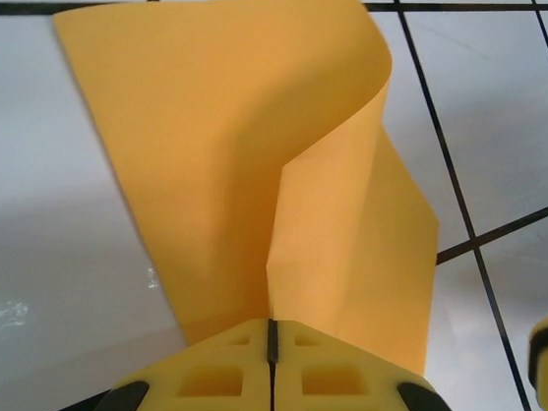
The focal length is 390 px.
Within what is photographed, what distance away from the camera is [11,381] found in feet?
0.279

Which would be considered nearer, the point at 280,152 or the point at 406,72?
the point at 280,152

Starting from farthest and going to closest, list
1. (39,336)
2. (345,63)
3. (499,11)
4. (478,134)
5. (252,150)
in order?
(499,11) → (478,134) → (345,63) → (252,150) → (39,336)

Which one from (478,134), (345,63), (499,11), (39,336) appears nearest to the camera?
(39,336)

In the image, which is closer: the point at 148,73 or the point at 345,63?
the point at 148,73

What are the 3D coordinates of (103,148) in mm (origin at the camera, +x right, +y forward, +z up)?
(-45, 101, 15)

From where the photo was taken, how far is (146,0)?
11.2 centimetres

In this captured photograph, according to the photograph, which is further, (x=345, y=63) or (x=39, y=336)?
(x=345, y=63)

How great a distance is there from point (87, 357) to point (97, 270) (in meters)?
0.020

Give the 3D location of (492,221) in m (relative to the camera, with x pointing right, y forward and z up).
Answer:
(0.090, 0.161, -0.007)

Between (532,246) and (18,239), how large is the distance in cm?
19.0

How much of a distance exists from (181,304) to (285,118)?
63 mm

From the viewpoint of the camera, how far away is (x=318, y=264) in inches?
4.24

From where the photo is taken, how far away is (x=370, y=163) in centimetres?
12.0

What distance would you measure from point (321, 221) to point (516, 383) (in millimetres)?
112

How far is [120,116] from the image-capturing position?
104 mm

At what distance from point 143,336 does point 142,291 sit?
0.037ft

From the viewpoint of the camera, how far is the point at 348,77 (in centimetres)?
13.6

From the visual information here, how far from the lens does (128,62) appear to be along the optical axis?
107 millimetres

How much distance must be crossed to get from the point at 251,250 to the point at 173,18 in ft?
0.238

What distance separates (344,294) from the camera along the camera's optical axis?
120 mm

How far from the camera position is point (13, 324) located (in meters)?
0.087

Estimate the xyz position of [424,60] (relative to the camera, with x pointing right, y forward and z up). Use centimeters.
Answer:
(6.2, 15.9, 6.0)
